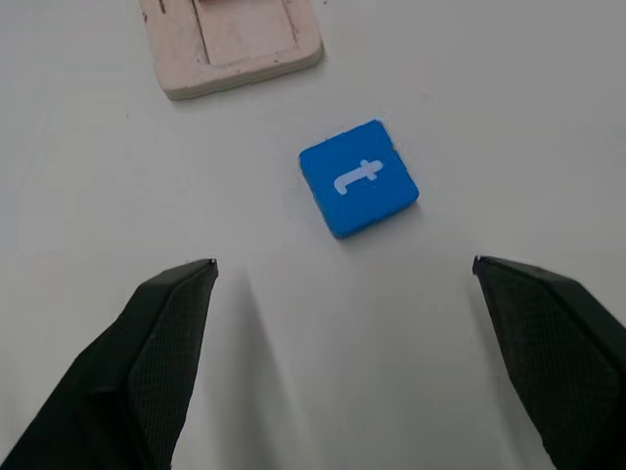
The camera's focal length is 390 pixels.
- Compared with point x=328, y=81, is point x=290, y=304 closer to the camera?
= Yes
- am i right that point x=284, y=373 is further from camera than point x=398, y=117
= No
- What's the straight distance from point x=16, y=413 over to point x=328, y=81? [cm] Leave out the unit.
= 15.2
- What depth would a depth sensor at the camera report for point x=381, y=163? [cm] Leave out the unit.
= 13.1
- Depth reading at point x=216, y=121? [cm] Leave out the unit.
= 14.5
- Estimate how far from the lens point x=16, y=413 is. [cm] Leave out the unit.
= 11.6
